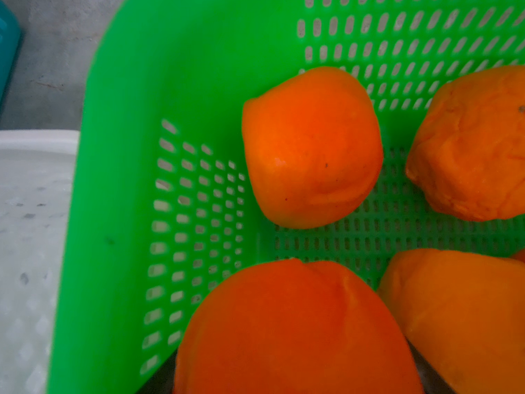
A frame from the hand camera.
**Which horizontal direction in the frame leads the green basket @ (204, 42) to the orange @ (310, 124)?
(A) right
(B) left**
(A)

**For the green basket @ (204, 42) to reach the orange @ (310, 124), which vertical direction in the image does it need to move?
(A) down
(B) up**
(A)

**Does a 20 millimetres forward stroke of the gripper leave the fingertips short of the green basket @ (204, 42)?
(A) Yes
(B) No**
(A)

